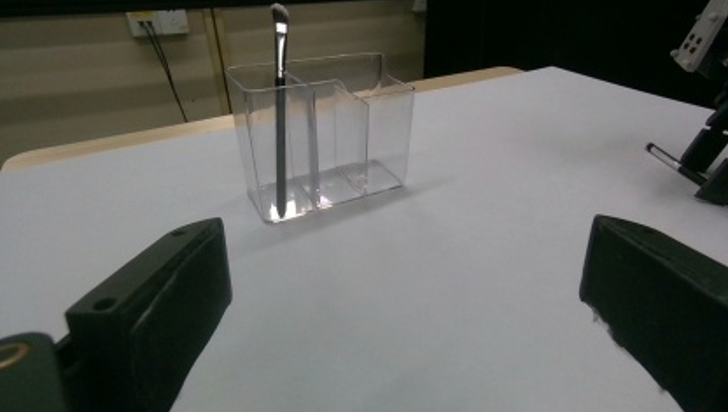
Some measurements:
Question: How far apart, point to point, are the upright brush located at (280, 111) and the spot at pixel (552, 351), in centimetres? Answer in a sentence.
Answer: The distance separating the upright brush located at (280, 111) and the spot at pixel (552, 351) is roughly 21.1 centimetres.

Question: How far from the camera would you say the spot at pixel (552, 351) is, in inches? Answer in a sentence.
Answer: Looking through the camera, the spot at pixel (552, 351) is about 7.9 inches away.

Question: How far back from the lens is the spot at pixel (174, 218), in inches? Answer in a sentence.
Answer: The spot at pixel (174, 218) has a depth from the camera of 11.5 inches.

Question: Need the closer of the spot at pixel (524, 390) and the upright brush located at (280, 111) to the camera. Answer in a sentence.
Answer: Between the spot at pixel (524, 390) and the upright brush located at (280, 111), the one that comes first in depth is the spot at pixel (524, 390).

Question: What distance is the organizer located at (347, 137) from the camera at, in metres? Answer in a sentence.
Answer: From the lens, the organizer located at (347, 137) is about 0.278 metres away.

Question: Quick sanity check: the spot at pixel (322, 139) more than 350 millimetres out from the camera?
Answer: No.

